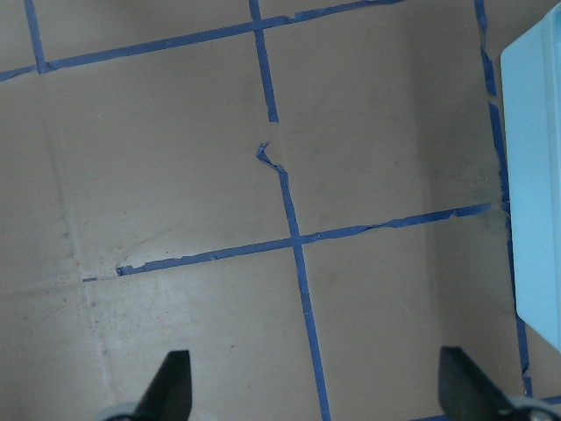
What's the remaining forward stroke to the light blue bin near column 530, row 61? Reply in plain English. 24.2 cm from the fingertips.
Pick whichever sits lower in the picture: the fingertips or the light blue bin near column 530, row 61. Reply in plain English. The fingertips are lower in the picture.
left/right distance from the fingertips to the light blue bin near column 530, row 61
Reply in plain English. 22.5 cm to the right.
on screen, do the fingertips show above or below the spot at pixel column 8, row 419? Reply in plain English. In the picture, the fingertips are above the spot at pixel column 8, row 419.
